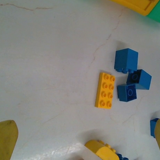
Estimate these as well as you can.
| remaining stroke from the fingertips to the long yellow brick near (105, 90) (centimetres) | 14.7 |
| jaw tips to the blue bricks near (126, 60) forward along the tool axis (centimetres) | 17.6 |
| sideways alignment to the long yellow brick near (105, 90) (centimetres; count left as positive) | -3.8 |
